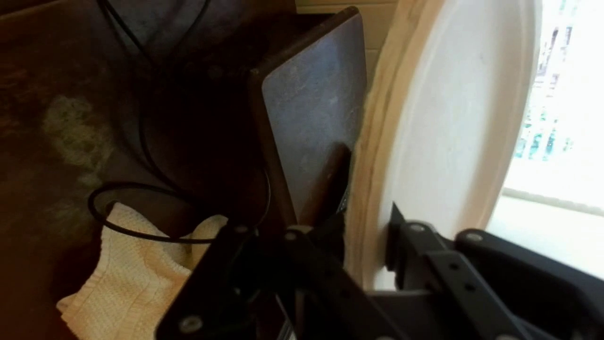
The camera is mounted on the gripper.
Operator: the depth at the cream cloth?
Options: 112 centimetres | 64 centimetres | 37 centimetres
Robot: 37 centimetres
